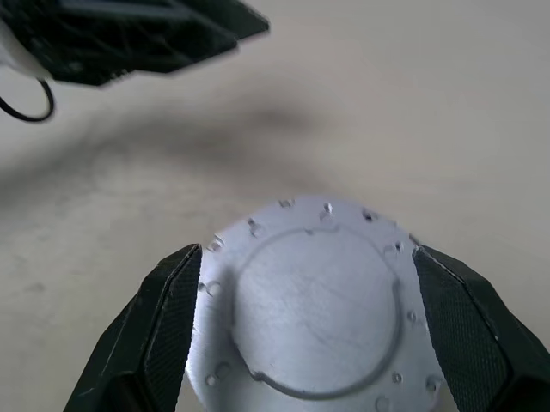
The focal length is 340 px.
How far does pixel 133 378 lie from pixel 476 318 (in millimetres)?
69

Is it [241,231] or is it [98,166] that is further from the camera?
[98,166]

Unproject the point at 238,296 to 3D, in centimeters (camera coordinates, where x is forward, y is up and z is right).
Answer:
(10.4, -2.8, -1.0)

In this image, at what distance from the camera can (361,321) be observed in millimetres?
97

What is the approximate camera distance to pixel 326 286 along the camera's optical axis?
0.328 ft

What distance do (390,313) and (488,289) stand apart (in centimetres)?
2.9

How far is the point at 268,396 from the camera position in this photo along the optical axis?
9.3cm

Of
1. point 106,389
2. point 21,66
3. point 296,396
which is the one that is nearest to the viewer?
point 106,389

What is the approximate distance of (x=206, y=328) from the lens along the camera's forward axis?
0.103m

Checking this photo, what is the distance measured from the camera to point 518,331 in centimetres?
6.6

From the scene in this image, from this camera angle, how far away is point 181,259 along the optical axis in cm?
9.3

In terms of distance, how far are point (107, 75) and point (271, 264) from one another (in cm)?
11.4

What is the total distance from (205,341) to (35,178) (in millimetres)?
187

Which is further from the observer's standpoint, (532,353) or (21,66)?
(21,66)

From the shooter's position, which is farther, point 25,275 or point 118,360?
point 25,275

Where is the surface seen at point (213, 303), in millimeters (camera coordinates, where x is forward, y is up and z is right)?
(106, -31, -18)

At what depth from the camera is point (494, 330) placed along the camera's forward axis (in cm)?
6.6

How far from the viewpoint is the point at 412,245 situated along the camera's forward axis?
10.9 cm

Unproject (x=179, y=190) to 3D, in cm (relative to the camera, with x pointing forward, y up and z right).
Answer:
(19.9, 0.9, -5.4)

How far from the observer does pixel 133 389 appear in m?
0.061

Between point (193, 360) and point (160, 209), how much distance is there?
10.8 centimetres

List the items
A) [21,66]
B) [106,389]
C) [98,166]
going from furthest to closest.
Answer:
[98,166]
[21,66]
[106,389]

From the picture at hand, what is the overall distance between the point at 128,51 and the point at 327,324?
118 millimetres
